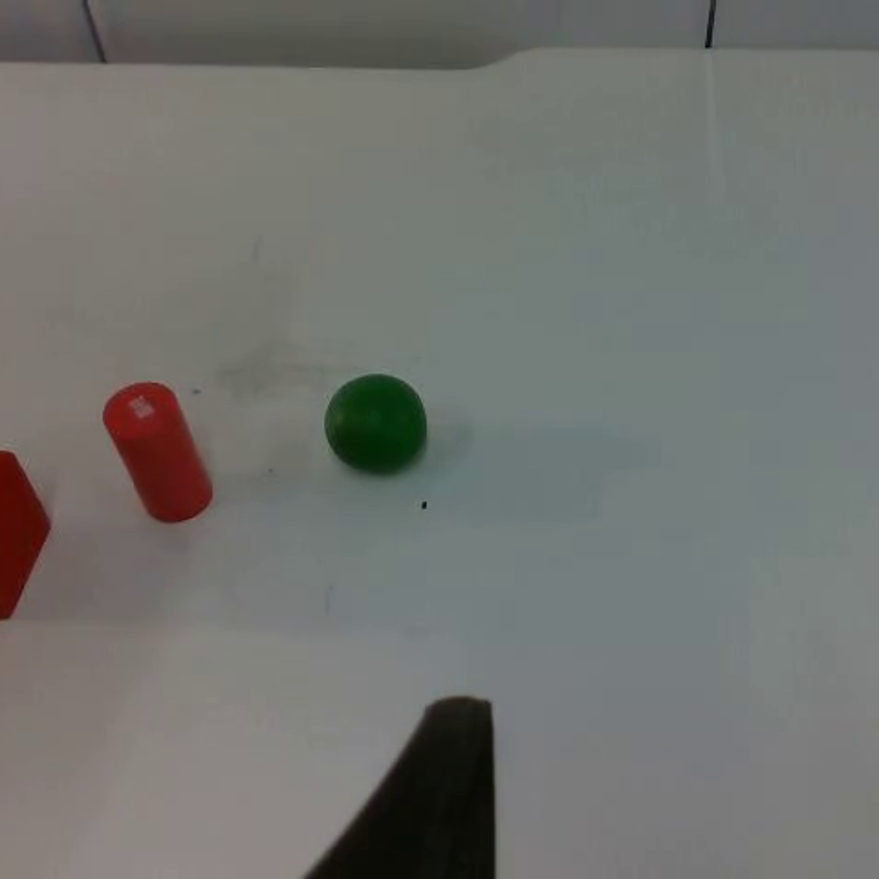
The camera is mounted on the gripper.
Which is nearer the left edge of the frame, the cylinder near column 160, row 451 or the ball?
[1] the ball
[2] the cylinder
-> 2
From the camera's perspective, is 'to the right of the ball' a wrong description of where the cylinder near column 160, row 451 is?
[1] no
[2] yes
-> 2
